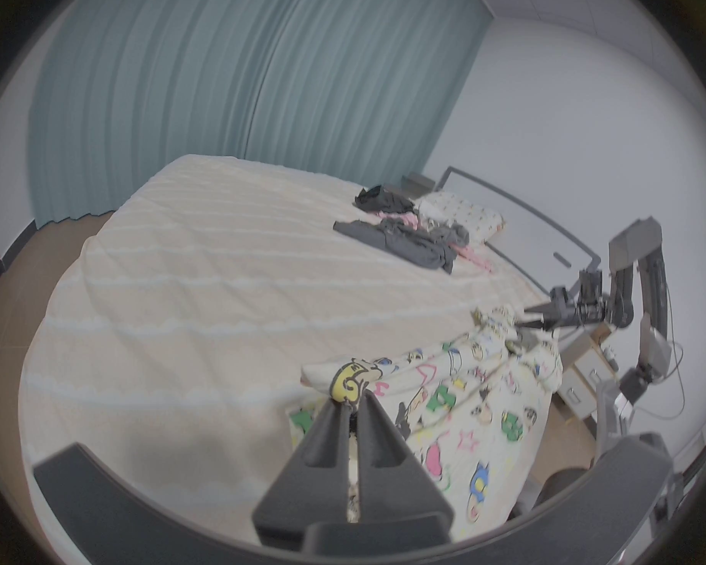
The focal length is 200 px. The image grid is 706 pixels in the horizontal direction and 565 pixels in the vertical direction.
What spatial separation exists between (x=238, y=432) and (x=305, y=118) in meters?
1.565

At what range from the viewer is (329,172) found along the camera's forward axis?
1.454 metres

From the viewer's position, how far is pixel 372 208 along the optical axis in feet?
2.342

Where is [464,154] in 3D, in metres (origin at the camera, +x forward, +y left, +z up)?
(1.475, -1.007, 1.156)

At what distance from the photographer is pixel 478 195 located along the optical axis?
1.416 m

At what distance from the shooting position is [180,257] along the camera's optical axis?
23.2 cm

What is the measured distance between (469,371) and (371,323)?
151mm

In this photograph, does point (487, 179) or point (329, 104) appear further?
point (487, 179)

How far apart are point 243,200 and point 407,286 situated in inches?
17.74

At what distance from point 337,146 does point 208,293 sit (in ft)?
5.060

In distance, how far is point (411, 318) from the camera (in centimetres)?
31.4

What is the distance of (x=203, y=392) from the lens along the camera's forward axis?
0.419 feet

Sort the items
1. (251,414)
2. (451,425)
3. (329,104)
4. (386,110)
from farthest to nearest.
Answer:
(386,110), (329,104), (451,425), (251,414)

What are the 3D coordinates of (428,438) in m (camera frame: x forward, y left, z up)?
(0.140, -0.066, -0.137)

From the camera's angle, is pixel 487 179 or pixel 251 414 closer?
pixel 251 414

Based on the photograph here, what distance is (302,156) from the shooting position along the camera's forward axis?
125.9cm

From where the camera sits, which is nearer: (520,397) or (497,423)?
(497,423)

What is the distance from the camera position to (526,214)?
1.129m

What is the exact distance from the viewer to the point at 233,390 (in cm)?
14.1

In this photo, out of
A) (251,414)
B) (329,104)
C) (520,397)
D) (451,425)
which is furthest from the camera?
(329,104)

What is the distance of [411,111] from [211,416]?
6.928 feet

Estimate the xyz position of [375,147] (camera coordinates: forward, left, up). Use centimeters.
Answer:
(149.3, -19.4, 114.2)

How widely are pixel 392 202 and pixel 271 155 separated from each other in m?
0.951
